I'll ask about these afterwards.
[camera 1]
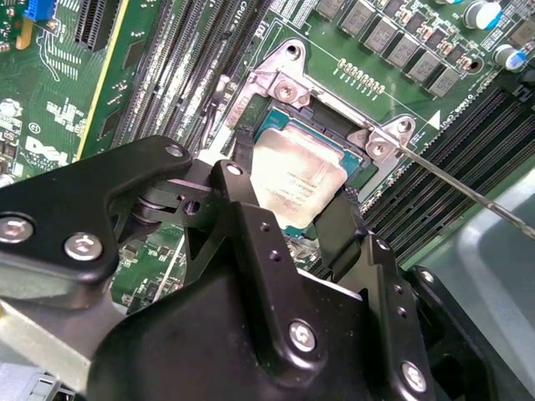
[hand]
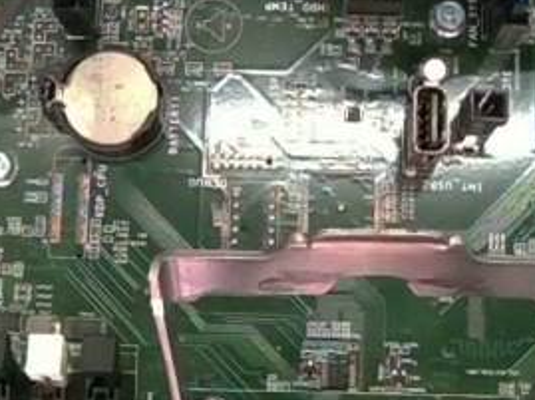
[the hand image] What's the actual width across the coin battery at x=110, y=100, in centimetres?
2.2
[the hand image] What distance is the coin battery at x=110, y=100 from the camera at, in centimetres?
16.2
